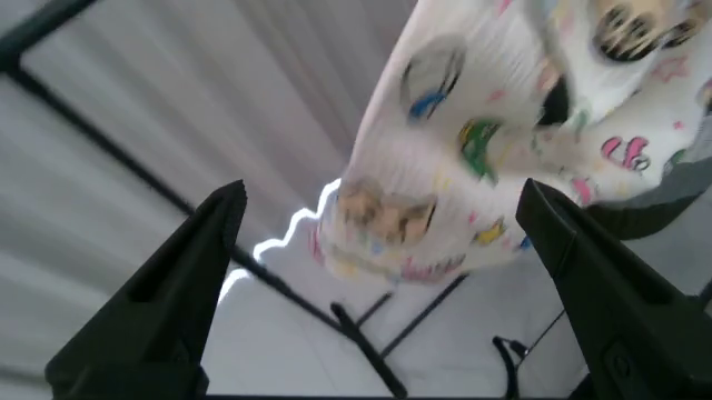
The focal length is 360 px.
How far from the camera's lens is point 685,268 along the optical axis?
91.6 centimetres

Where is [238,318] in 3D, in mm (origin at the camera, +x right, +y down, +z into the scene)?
(-423, 430, 1342)

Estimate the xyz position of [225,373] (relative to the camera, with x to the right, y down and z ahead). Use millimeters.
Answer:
(-436, 587, 1234)

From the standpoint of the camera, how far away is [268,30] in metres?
1.07

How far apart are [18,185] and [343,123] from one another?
986 mm

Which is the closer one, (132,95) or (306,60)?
(132,95)

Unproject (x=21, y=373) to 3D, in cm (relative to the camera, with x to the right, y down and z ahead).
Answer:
(-107.6, 55.6, 117.2)

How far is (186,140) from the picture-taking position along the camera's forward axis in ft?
3.62

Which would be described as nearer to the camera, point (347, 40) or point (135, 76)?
point (135, 76)

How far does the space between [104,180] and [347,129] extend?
0.83 meters

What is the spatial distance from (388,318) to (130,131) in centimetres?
94.2

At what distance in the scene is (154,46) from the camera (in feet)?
3.04

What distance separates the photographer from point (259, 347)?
4.084 feet

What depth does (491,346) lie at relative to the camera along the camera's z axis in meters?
1.00

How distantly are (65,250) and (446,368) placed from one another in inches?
45.78

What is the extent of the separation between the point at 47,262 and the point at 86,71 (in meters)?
0.58

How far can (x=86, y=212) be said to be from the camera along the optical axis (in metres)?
1.04

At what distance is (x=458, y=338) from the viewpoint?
1048mm

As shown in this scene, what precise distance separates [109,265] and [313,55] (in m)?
0.95

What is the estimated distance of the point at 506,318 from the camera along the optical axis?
1029 millimetres

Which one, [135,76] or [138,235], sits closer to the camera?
[135,76]
